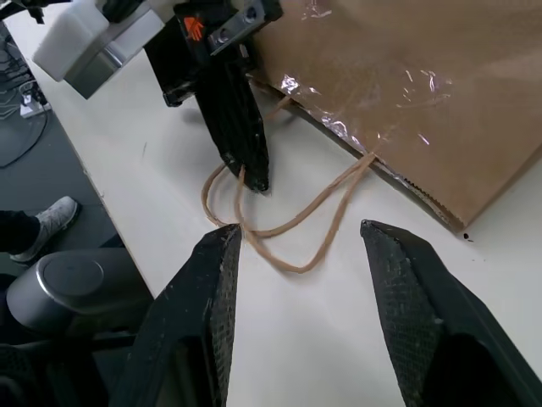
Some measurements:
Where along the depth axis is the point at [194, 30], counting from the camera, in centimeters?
16.8 cm

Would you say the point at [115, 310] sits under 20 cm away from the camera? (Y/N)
N

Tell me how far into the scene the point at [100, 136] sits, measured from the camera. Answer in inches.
10.5 in

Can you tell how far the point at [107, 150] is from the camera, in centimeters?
26.0 cm

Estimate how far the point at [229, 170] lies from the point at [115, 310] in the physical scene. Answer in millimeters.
249 mm

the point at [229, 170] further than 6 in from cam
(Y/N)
Y

